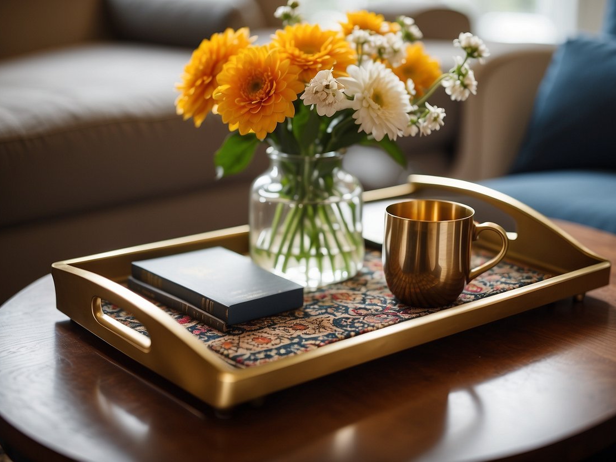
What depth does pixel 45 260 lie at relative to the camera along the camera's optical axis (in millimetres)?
1440

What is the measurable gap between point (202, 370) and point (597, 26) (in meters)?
3.07

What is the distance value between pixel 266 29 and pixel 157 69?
0.76 m

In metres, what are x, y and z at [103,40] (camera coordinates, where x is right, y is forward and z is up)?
(-0.71, 2.49, 0.67)

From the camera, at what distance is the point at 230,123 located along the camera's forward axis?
754mm

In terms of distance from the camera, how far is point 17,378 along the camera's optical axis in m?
0.64

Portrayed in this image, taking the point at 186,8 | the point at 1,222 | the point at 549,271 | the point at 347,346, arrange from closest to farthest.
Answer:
1. the point at 347,346
2. the point at 549,271
3. the point at 1,222
4. the point at 186,8

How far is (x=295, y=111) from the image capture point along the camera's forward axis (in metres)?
0.83

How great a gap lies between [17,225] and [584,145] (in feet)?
3.99

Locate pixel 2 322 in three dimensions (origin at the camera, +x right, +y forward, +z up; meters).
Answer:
(-0.33, 0.77, -0.10)

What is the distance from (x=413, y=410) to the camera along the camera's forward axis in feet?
1.92

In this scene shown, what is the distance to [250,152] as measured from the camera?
90 cm

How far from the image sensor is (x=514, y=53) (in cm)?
182

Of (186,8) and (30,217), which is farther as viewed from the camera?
(186,8)

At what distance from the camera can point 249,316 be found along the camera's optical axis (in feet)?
2.35

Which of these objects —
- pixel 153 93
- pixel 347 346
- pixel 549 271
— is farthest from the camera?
pixel 153 93

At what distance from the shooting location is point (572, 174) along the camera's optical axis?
156cm

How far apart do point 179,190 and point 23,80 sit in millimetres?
509

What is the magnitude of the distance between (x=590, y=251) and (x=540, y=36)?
9.10 ft

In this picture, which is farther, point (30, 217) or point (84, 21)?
point (84, 21)

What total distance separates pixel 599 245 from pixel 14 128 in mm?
1059

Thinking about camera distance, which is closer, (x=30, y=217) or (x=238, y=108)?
(x=238, y=108)

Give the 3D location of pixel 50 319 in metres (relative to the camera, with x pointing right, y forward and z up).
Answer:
(-0.28, 0.78, -0.10)
